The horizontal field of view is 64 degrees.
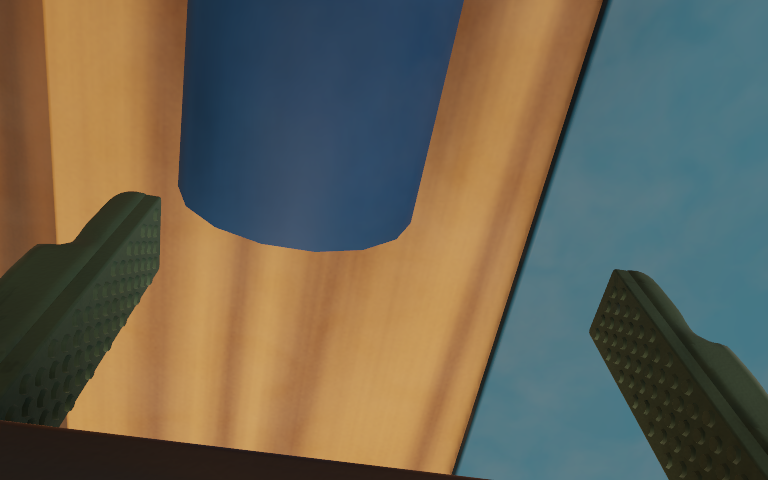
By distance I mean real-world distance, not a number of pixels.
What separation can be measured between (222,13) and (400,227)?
82mm

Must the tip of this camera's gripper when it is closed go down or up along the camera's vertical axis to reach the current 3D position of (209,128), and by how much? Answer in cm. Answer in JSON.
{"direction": "up", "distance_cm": 3.8}

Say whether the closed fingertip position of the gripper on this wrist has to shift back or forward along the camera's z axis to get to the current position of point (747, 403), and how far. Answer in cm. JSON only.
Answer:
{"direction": "back", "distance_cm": 4.3}

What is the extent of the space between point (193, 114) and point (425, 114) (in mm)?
67

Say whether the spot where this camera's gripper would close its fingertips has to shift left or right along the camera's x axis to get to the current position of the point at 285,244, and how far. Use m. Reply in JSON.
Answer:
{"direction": "left", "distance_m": 0.030}

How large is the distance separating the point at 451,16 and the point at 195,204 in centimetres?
9.3

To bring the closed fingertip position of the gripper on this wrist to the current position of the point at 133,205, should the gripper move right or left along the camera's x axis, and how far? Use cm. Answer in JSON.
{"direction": "left", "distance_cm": 5.6}

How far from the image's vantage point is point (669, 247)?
26.2 centimetres

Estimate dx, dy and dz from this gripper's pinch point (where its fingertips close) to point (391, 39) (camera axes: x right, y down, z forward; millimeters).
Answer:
(1, -58, 5)

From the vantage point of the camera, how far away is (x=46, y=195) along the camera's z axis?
0.361 m

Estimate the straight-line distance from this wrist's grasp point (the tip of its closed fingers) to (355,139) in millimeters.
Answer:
38

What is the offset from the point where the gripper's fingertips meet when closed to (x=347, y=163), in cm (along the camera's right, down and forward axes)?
(-1.1, -2.8, 1.7)

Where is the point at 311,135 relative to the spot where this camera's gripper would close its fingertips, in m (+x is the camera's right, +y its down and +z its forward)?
(-0.020, -0.035, 0.011)

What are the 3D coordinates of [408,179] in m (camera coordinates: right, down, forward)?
(0.008, -0.019, 0.188)

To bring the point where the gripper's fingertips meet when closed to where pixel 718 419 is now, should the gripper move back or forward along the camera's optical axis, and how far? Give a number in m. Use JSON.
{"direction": "back", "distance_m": 0.046}

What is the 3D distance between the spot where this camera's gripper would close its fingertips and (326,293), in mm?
130

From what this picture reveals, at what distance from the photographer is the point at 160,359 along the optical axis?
0.293 meters

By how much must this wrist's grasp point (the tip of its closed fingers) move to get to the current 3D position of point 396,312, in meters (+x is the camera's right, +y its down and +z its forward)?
(0.005, 0.026, 0.131)

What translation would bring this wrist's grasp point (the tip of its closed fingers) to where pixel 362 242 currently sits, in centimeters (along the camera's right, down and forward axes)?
(-0.8, -0.6, 3.3)

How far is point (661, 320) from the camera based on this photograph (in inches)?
5.24
